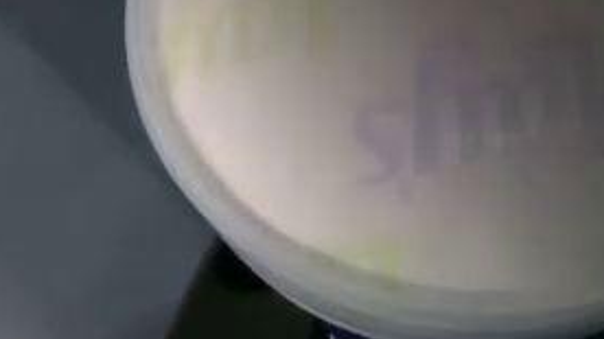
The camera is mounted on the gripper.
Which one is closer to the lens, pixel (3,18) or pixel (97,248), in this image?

pixel (97,248)

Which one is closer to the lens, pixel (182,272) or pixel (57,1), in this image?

pixel (182,272)

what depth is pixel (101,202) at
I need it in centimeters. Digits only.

31.8

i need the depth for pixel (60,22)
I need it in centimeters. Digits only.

36.4

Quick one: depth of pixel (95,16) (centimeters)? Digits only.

36.4

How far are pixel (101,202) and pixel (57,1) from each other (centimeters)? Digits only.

11.8

